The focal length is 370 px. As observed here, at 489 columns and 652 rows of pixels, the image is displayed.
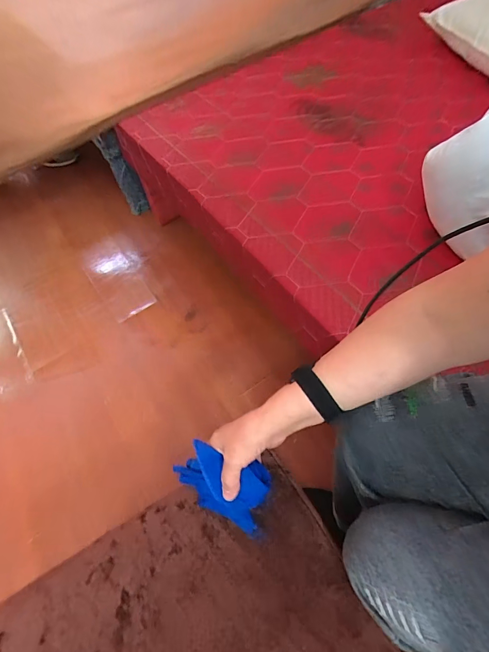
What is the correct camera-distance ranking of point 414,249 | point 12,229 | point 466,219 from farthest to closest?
point 12,229 > point 414,249 > point 466,219

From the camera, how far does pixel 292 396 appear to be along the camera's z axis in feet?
1.31

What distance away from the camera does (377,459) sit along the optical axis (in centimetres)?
39.5

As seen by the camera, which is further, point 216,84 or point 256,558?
point 216,84

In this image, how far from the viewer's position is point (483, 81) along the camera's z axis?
2.896 ft

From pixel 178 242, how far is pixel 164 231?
6.0 cm

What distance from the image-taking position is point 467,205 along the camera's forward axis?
1.871ft

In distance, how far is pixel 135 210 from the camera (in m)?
1.21

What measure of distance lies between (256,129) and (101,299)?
65.5 cm

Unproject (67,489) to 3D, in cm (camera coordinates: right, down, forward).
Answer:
(-38.2, 35.3, 79.7)

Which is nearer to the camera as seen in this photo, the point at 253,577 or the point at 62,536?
the point at 253,577

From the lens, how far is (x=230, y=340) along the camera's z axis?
3.353ft

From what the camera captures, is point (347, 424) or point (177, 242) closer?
point (347, 424)

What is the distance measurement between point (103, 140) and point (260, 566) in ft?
3.42

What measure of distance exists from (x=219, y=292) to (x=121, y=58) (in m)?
0.64

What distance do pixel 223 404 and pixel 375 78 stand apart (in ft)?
2.90

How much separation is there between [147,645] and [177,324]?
746 millimetres

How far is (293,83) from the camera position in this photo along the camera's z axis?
911 millimetres

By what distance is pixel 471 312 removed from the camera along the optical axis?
1.020 ft

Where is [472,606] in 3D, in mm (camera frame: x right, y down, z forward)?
(194, 239, 315)

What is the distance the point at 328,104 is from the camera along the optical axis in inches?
34.45

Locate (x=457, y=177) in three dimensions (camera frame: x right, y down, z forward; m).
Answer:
(0.320, -0.222, 0.555)

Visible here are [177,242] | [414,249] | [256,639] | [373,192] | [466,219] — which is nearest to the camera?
[256,639]
